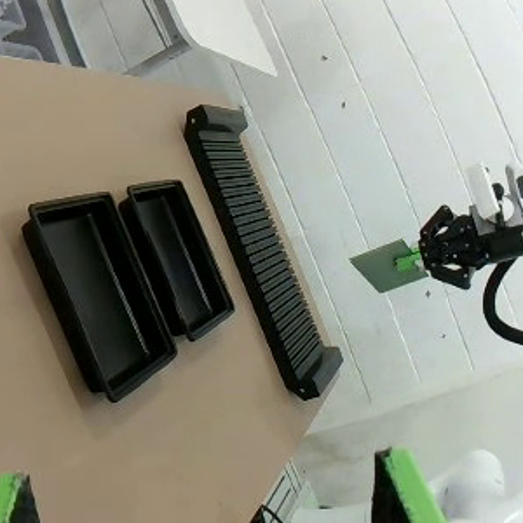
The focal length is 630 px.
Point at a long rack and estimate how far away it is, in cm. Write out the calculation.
Pixel: (260, 246)
Endpoints: (205, 105), (321, 392)
Size in pixels = sqrt((321 - 205)**2 + (392 - 105)**2) = 310 px
Actual size ~ 48.4 cm
Distance from the camera = focal length * actual size / size in pixels = 630 * 48.4 / 310 = 98.4 cm
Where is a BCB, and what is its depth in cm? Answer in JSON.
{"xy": [382, 267], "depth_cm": 84.3}
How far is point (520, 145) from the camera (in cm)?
187.7
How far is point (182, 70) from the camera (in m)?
2.319
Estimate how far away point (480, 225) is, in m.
0.764
